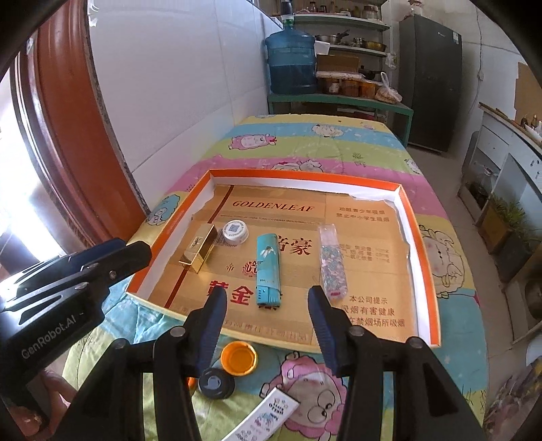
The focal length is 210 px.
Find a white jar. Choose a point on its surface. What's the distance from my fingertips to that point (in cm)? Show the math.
Where the fingertips would meet: pixel (270, 294), depth: about 12.9 cm
White jar: pixel (234, 231), depth: about 23.8 cm
Forward = object depth - fingertip depth = 23.8 - 12.9 = 10.9 cm
Right of the fingertips: about -4.1 cm
Down from the fingertips: about -4.3 cm
Straight-line distance = sqrt(forward^2 + right^2 + down^2) = sqrt(10.9^2 + (-4.1)^2 + (-4.3)^2) = 12.4 cm
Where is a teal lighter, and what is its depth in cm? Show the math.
Pixel: (269, 268)
Opposite edges: (256, 271), (279, 271)
Apparent size = 279 - 256 = 23 px
Real size: about 2.3 cm
Distance from the camera = focal length * real size / apparent size = 210 * 2.3 / 23 = 21.0 cm
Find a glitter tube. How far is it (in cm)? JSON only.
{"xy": [332, 263], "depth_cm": 18.9}
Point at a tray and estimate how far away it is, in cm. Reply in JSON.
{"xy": [418, 258], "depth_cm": 18.2}
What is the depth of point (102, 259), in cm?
9.1
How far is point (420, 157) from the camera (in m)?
1.458
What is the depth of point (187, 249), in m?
0.221
